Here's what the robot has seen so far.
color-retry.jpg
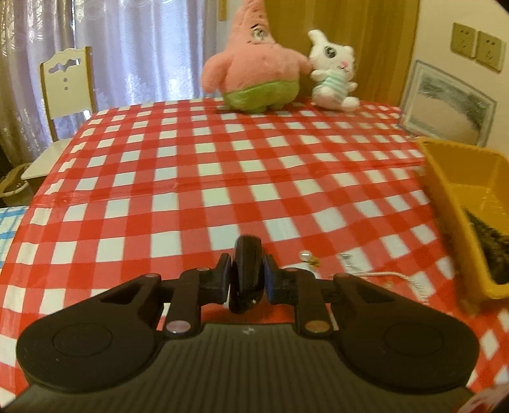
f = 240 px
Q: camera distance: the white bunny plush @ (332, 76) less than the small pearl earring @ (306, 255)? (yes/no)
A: no
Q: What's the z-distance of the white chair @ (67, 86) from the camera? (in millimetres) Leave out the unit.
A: 881
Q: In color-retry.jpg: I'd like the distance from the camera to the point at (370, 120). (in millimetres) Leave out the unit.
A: 454
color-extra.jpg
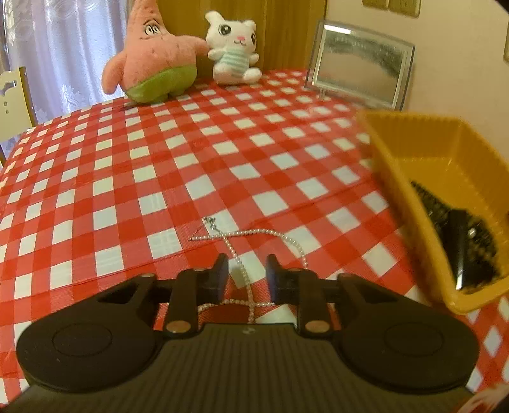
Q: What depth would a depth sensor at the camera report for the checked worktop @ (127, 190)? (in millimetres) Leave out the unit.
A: 238
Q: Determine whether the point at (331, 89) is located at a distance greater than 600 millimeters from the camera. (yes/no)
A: no
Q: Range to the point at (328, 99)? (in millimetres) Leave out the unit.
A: 444
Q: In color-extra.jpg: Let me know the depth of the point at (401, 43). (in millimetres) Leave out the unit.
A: 324
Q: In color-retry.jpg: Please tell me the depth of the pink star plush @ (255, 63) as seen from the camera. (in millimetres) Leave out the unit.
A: 350
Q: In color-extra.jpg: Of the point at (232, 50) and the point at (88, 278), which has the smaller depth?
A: point at (88, 278)
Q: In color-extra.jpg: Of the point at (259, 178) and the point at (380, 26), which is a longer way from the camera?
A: point at (380, 26)
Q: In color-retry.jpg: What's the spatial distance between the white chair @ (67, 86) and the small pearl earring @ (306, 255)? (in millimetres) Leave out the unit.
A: 1405
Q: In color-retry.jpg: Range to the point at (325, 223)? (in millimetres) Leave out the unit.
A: 227
